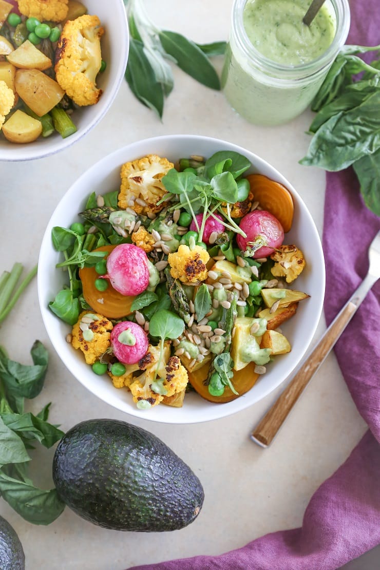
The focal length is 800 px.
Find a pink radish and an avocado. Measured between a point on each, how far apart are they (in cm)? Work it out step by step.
Pink radish: at (128, 269), depth ≈ 55.9 cm
Avocado: at (125, 478), depth ≈ 57.4 cm
Difference across the image ≈ 14.9 cm
Depth difference = 57.4 - 55.9 = 1.5 cm
Straight-line distance = sqrt(difference across the image^2 + depth difference^2) = sqrt(14.9^2 + 1.5^2) = 15.0 cm
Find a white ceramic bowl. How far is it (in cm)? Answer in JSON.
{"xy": [192, 399], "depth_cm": 59.4}
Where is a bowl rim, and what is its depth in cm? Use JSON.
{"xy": [73, 193], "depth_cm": 58.5}
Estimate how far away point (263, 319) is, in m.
0.580
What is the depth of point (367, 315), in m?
0.652
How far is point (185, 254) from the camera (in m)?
0.561
